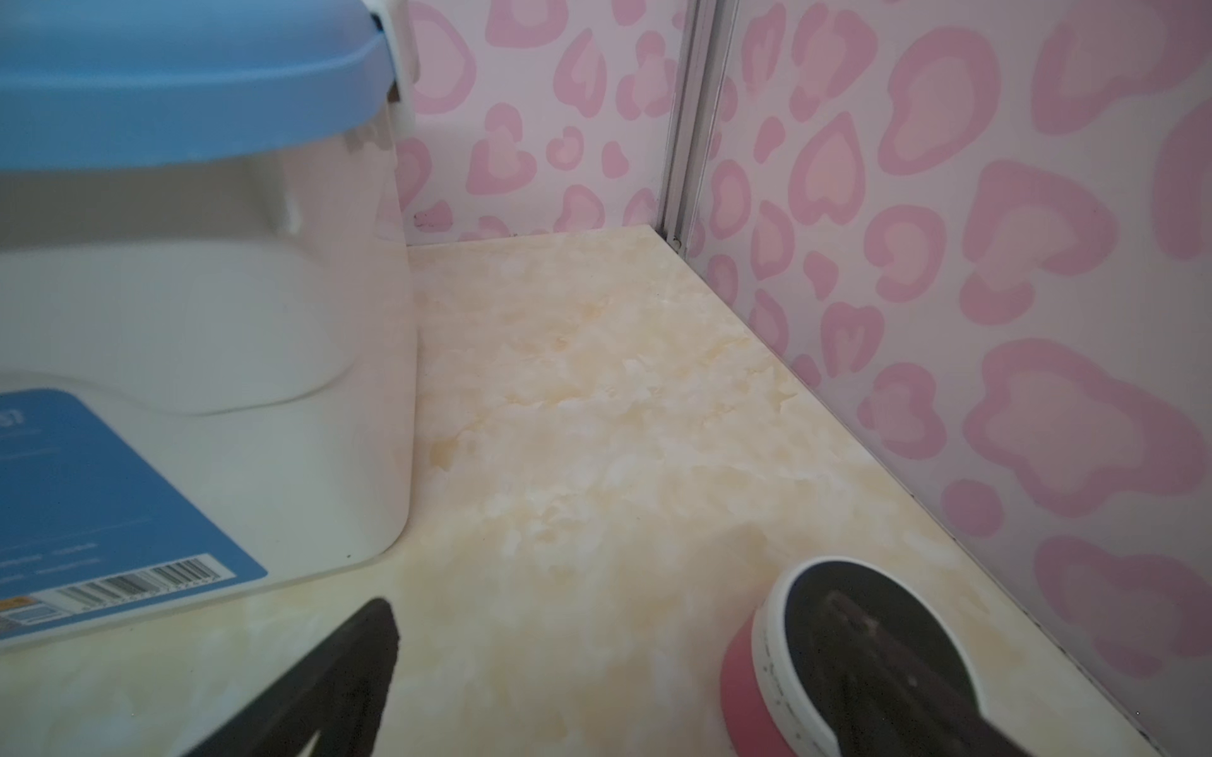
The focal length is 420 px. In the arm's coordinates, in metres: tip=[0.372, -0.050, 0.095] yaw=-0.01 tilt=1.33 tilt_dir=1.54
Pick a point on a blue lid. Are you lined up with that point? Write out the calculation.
Blue lid: at (190, 108)
Going straight down, the gripper lands at: (586, 731)
Offset right in the picture ≈ -0.063 m
Offset up in the picture ≈ 0.033 m
Picture right, in the arm's axes = (cos(yaw), sin(yaw)) = (cos(-0.01), sin(-0.01)) = (1.000, -0.010)
Picture up, in the arm's axes = (-sin(yaw), cos(yaw)) = (0.010, 1.000)
Move = offset right · picture right + offset up · picture up = -0.063 · (1.000, -0.010) + 0.033 · (0.010, 1.000) = (-0.063, 0.034) m
New position = tip + move = (0.372, -0.050) + (-0.063, 0.034) = (0.309, -0.016) m
Length of the move = √((-0.063)² + 0.034²) = 0.072 m
Lined up (within 0.02 m)? 0.072 ≥ 0.02, so no
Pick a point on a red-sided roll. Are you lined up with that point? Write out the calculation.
Red-sided roll: at (755, 682)
Going straight down, the gripper lands at: (586, 731)
Offset right in the picture ≈ 0.053 m
Offset up in the picture ≈ 0.004 m
Picture right, in the arm's axes = (cos(yaw), sin(yaw)) = (cos(-0.01), sin(-0.01)) = (1.000, -0.010)
Picture up, in the arm's axes = (-sin(yaw), cos(yaw)) = (0.010, 1.000)
Move = offset right · picture right + offset up · picture up = 0.053 · (1.000, -0.010) + 0.004 · (0.010, 1.000) = (0.053, 0.003) m
New position = tip + move = (0.372, -0.050) + (0.053, 0.003) = (0.425, -0.047) m
Length of the move = √(0.053² + 0.003²) = 0.053 m
Lined up (within 0.02 m)? 0.053 ≥ 0.02, so no
